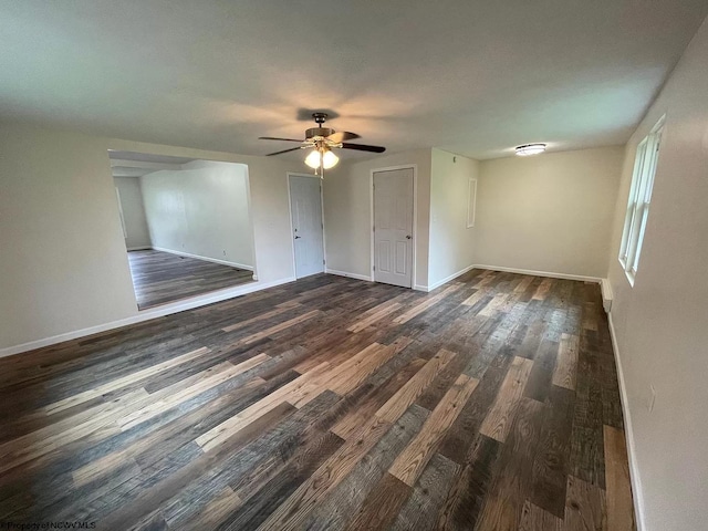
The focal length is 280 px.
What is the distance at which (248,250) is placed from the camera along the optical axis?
657cm

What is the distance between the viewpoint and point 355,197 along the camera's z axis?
5.61 m

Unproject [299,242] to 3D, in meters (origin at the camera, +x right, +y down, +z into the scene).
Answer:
(-1.16, -0.48, 5.89)

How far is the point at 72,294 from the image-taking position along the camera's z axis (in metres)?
3.38

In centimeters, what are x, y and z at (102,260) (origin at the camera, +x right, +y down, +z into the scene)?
(-323, -6, 357)

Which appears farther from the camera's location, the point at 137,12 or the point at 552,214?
the point at 552,214

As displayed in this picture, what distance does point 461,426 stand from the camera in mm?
1940

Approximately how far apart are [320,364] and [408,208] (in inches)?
125

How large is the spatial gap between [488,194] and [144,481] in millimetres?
6723

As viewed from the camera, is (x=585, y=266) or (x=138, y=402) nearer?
(x=138, y=402)

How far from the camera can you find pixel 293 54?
1.65m

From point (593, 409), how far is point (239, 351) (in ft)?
10.4

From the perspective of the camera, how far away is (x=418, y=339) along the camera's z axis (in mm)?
3203

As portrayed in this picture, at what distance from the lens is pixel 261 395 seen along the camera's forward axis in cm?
231

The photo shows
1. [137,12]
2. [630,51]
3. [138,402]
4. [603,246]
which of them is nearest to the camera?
[137,12]

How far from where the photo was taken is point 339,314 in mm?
3988

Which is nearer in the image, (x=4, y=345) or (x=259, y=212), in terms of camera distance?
(x=4, y=345)

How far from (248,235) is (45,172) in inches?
139

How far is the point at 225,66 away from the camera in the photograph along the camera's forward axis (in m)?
1.78

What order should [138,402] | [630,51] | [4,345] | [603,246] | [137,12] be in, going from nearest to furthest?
[137,12], [630,51], [138,402], [4,345], [603,246]

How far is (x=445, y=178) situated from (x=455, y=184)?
46 centimetres

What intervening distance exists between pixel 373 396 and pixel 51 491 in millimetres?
1989

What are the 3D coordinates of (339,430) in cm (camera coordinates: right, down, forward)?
(-10, 115, 193)
